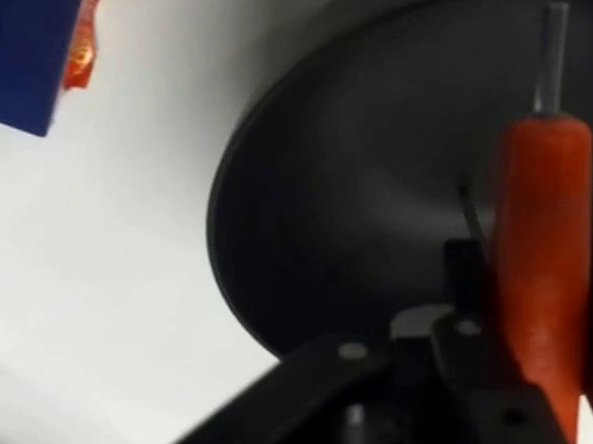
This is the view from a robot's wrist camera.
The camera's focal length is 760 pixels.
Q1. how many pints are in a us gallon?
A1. 8 pints

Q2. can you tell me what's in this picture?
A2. a wrist camera view of a black gripper and a tool with an orange-red handle over a big dark round dish or pan, on a white surface with a dark blue item and something shiny and red in the corner.

Q3. Is the surface at (436, 46) more in the foreground than the orange handle at (544, 213)? True or false?
A3. False.

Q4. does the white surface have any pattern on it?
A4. no, it looks plain with just some soft shadows on it.

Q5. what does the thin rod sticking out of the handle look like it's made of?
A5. it looks like shiny metal, though it's a bit blurry.

